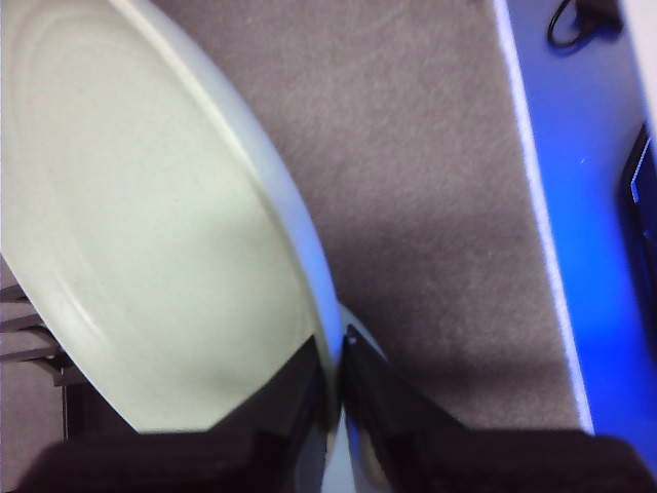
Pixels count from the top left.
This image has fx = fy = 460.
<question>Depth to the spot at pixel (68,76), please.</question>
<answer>about 14.5 centimeters</answer>
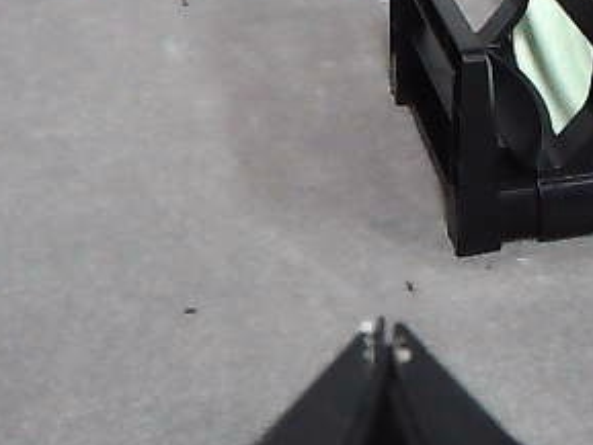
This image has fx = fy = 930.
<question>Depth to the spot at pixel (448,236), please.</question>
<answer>about 32.9 centimeters</answer>
